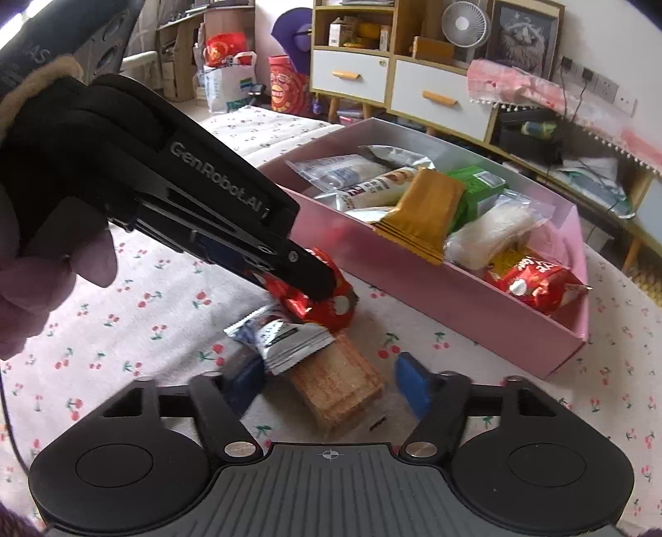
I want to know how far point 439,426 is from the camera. 64 millimetres
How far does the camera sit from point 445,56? 773 millimetres
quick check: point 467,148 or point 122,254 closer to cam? Point 122,254
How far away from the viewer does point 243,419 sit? 143 millimetres
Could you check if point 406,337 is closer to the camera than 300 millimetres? Yes
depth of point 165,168 72 millimetres
